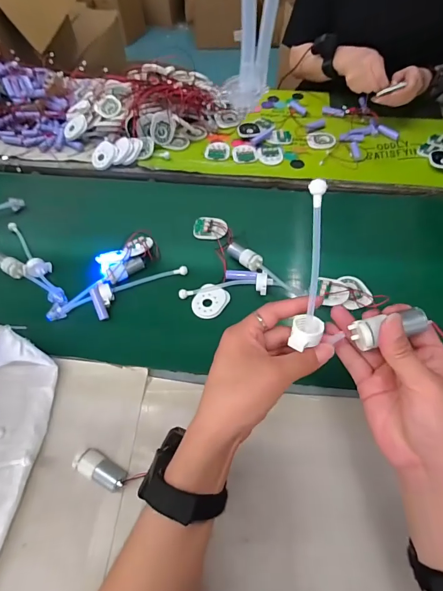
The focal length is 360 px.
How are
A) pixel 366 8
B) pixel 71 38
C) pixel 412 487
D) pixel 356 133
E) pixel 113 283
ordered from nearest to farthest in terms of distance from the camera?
pixel 412 487, pixel 113 283, pixel 356 133, pixel 366 8, pixel 71 38

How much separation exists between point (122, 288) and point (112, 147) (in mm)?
348

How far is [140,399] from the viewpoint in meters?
0.460

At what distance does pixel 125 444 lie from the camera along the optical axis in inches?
17.16

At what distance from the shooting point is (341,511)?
38.4 centimetres

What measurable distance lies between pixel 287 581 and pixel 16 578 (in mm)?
283

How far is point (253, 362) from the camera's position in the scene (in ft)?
0.967

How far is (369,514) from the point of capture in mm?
380

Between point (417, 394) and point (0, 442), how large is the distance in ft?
1.540

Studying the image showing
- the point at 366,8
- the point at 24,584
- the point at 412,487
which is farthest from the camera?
the point at 366,8

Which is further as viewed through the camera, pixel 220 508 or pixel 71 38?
pixel 71 38

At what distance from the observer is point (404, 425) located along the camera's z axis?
0.292m

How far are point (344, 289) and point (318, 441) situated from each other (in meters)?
0.225

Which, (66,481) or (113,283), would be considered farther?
(113,283)

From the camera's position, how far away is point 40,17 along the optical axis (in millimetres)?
1635

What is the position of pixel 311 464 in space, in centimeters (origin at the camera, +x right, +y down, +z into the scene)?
(10.4, 19.5, 41.3)

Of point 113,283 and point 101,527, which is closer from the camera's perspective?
point 101,527

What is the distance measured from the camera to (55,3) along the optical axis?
1.656 metres

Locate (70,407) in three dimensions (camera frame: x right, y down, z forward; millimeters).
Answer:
(-192, 143, 458)

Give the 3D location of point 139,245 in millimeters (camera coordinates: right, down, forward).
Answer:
(-135, -82, 591)

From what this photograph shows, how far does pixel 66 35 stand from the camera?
178.9cm

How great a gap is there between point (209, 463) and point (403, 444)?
0.159 m

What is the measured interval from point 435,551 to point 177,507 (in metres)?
0.202
